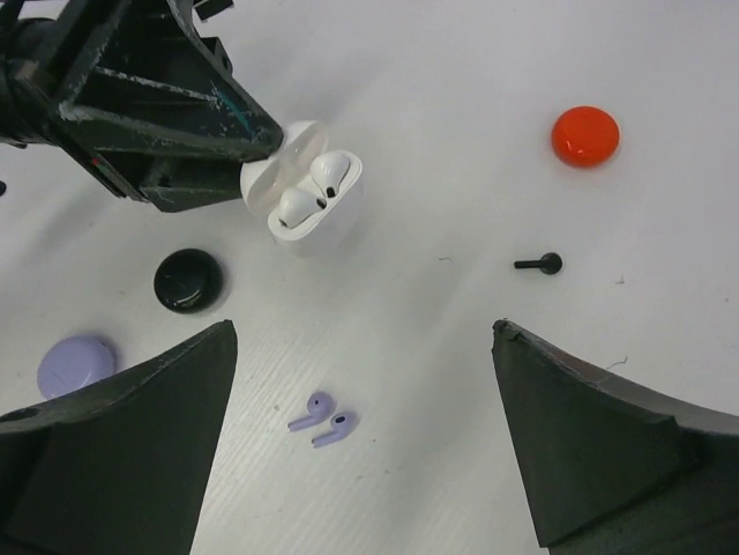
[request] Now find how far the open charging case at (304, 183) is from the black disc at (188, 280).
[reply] Roughly 177 mm.
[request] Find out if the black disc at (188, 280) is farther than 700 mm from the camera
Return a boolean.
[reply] False
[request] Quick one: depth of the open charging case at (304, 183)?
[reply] I'd estimate 179 mm.
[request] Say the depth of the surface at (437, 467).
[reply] I'd estimate 289 mm.
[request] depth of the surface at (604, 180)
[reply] That's 344 mm.
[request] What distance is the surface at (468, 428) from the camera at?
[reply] Estimated at 295 mm.
